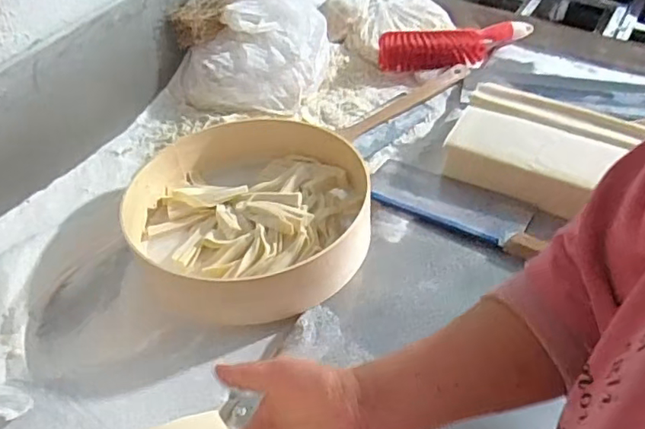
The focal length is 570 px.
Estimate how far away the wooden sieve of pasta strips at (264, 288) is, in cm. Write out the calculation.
Endpoints: (118, 219), (370, 219)
Physical size ≈ 31.7 cm
Size in pixels = 370 - 118 = 252 px
Distance from the camera = focal length · physical size / size in pixels = 570 · 31.7 / 252 = 71.7 cm
